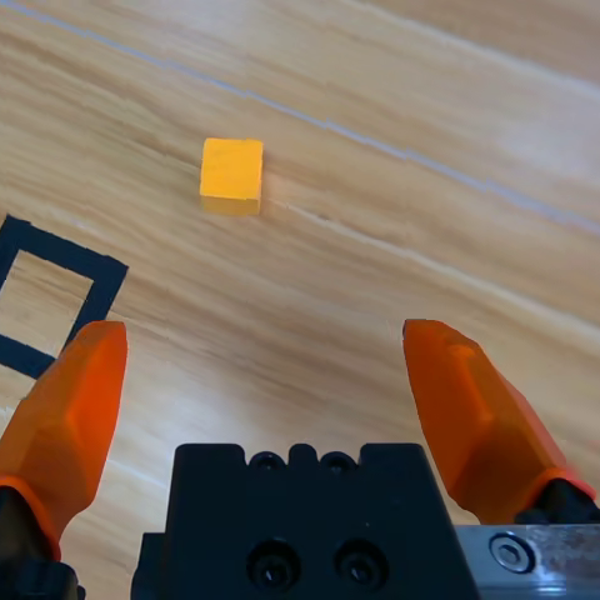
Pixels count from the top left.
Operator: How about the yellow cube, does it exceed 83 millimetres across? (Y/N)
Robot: N
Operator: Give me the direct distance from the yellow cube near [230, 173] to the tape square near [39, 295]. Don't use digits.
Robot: one hundred sixty-seven millimetres
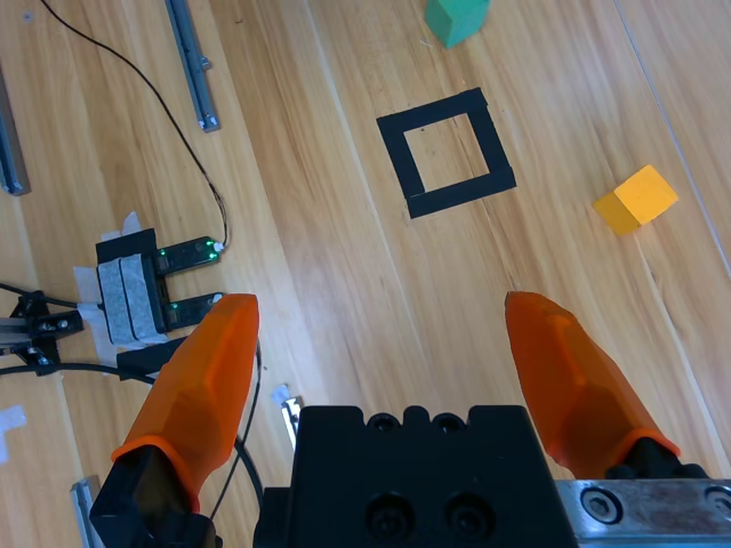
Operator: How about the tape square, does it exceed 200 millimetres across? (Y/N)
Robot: N
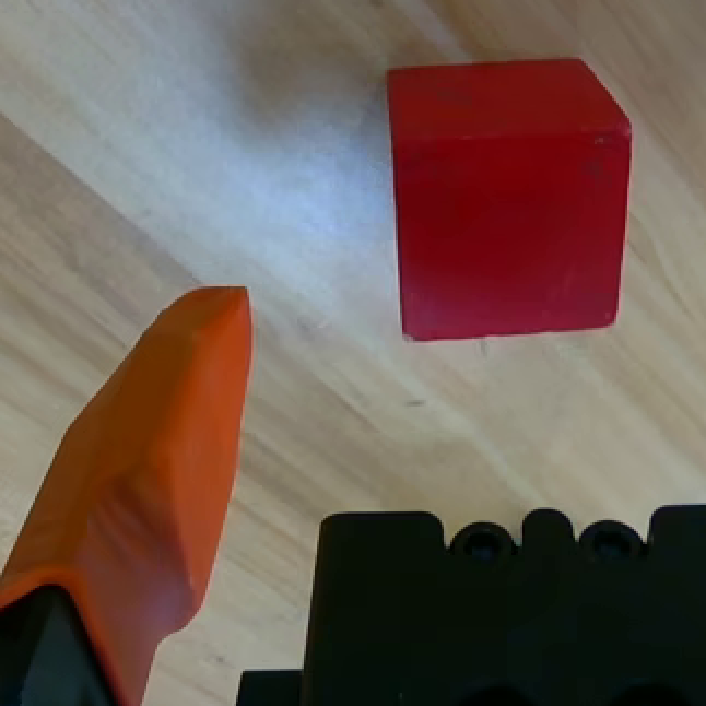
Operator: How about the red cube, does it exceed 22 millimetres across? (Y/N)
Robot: Y
